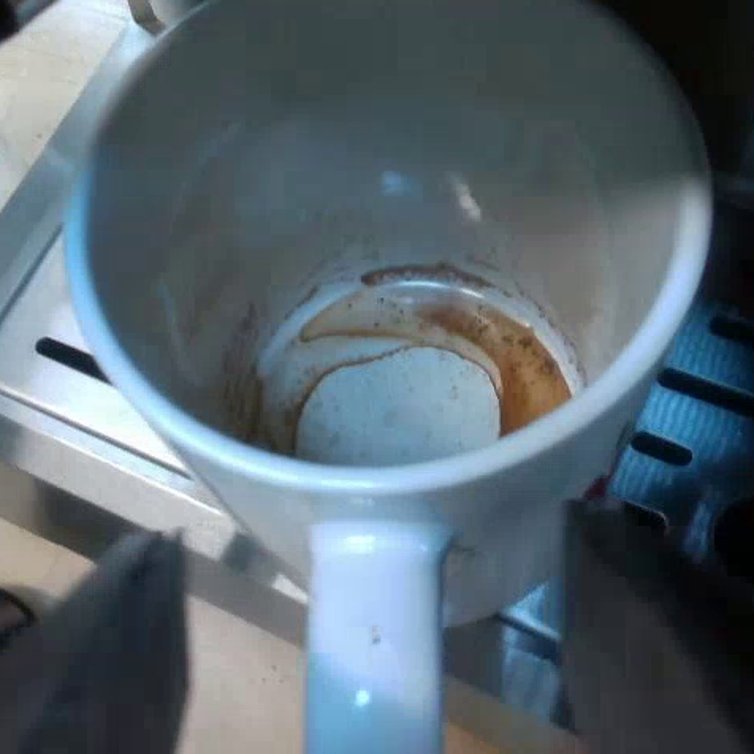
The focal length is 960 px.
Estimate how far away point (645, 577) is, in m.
0.10
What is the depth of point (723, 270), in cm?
22.5
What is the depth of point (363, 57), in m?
0.15
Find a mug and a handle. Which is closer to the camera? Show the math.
Mug: pixel (387, 238), depth ~ 18.7 cm
Handle: pixel (376, 578), depth ~ 11.6 cm
Depths: 11.6 < 18.7
Closer: handle
